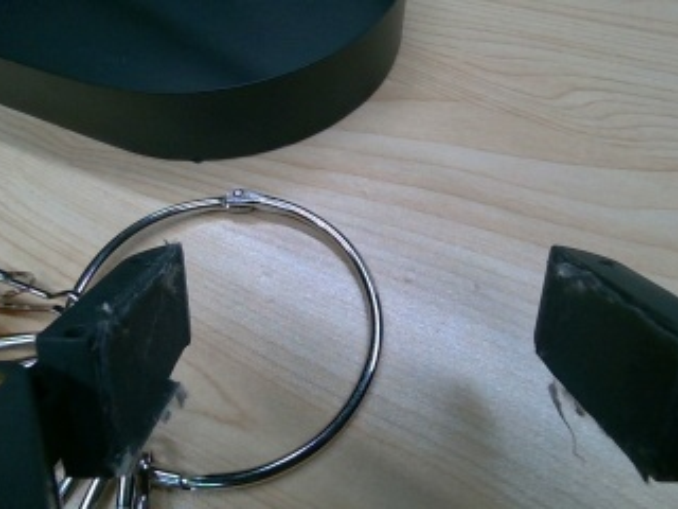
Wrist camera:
The depth at the spot at pixel (153, 395) is 7.8cm.
Comparing how far the spot at pixel (657, 158) and the spot at pixel (520, 30) are from the camera, the nearer is the spot at pixel (657, 158).
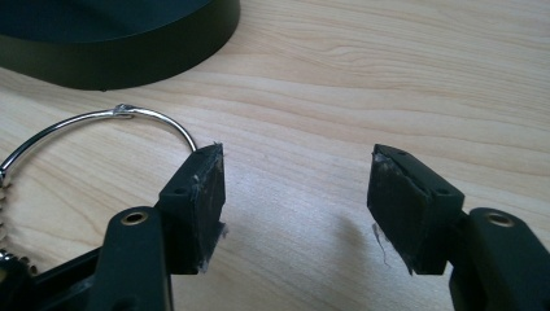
The depth at the spot at pixel (252, 131) is 14.5cm.
Comparing how far the spot at pixel (352, 117) and the spot at pixel (288, 57) are from the camera, the nearer is the spot at pixel (352, 117).
